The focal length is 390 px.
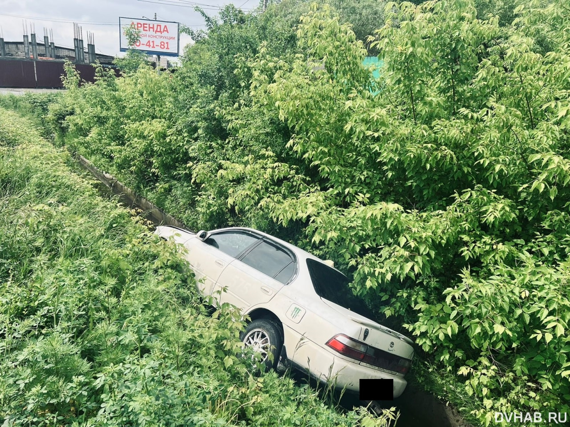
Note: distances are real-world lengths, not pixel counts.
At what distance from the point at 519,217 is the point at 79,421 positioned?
4.89 metres

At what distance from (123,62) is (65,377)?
59.1 ft

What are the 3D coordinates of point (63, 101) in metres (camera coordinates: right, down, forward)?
(-11.43, -5.78, 20.16)

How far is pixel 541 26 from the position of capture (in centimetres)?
703

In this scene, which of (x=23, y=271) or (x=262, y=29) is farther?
(x=262, y=29)

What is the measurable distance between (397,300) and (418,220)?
3.76 feet

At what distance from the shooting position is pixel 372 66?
20.9 ft

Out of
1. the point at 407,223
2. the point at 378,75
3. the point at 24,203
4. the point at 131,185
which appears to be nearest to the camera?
the point at 407,223

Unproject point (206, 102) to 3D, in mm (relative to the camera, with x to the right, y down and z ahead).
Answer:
(-1836, -2610, 9180)

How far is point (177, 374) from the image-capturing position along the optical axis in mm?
2748

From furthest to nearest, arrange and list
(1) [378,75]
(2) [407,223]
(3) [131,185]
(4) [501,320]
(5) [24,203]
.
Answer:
(3) [131,185], (1) [378,75], (5) [24,203], (2) [407,223], (4) [501,320]

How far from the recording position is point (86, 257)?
164 inches

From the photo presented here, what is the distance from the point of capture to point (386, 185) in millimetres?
5781

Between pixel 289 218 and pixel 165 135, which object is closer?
pixel 289 218

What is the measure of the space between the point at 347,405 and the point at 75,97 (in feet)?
65.5

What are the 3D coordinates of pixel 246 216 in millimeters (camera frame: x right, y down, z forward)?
(-744, 56, 7551)

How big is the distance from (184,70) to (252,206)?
672 cm

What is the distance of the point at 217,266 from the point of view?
5.30 metres

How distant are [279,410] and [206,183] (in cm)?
578

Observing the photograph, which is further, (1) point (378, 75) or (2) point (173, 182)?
(2) point (173, 182)

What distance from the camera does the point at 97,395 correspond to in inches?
105

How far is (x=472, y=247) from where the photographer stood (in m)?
4.43

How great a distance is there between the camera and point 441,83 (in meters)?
5.48
